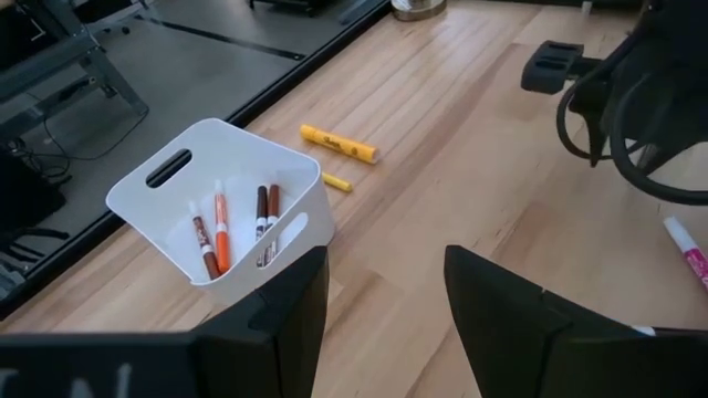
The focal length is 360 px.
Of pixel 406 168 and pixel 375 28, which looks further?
pixel 375 28

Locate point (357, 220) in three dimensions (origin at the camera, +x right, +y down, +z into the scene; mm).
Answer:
(1, 18, 363)

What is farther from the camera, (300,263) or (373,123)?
(373,123)

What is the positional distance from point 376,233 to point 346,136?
0.520 ft

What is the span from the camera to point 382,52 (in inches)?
22.42

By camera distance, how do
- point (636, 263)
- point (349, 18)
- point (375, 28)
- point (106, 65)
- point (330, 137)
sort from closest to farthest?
point (636, 263), point (330, 137), point (375, 28), point (106, 65), point (349, 18)

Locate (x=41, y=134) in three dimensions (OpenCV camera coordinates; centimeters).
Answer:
(-222.9, -48.1, 250.3)

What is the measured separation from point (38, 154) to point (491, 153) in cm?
295.4

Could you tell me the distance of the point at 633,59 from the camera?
226 mm

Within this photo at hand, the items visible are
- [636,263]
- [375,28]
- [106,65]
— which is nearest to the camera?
[636,263]

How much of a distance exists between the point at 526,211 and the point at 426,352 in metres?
0.16

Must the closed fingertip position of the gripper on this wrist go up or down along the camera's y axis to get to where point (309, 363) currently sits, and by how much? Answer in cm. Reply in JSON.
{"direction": "down", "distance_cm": 1.8}

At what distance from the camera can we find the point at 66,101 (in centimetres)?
238.3

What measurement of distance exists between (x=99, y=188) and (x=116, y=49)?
2.19 metres

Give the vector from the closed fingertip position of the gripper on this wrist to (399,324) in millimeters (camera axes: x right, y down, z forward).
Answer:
(24, 78, 176)

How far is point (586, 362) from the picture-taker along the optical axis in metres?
0.05

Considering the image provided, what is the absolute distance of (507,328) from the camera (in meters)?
0.07

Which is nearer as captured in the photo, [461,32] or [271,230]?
[271,230]

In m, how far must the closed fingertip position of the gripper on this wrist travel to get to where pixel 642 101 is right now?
0.20

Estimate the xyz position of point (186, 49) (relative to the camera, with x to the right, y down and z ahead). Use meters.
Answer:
(-1.468, -1.319, 3.057)

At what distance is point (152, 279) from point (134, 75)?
3.22 m

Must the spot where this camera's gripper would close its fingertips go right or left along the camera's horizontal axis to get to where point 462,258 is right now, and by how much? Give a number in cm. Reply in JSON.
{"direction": "right", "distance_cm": 1.8}

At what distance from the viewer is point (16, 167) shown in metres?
1.77

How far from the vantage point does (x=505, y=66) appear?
18.63 inches

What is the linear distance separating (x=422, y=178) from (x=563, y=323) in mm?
324

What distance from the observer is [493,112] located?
0.42 m

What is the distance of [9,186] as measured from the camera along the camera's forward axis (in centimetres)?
174.8
